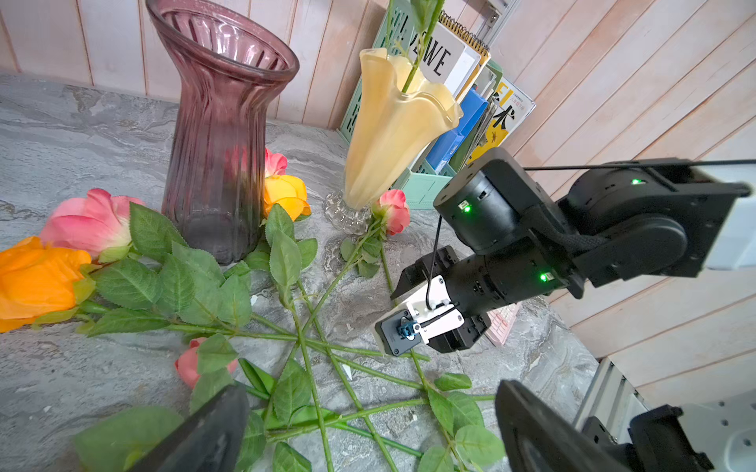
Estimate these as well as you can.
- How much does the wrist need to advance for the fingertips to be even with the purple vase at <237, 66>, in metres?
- approx. 0.13 m
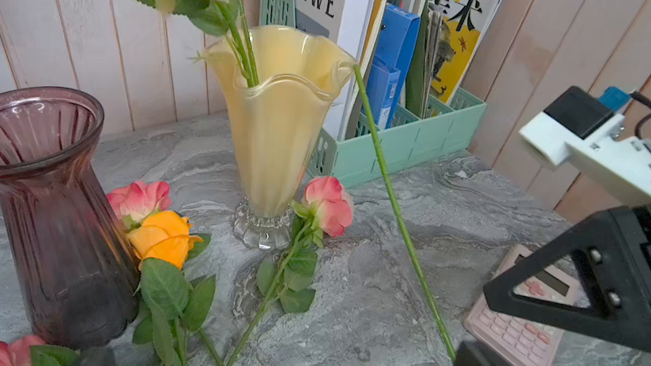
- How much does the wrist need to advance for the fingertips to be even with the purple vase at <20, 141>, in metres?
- approx. 0.18 m
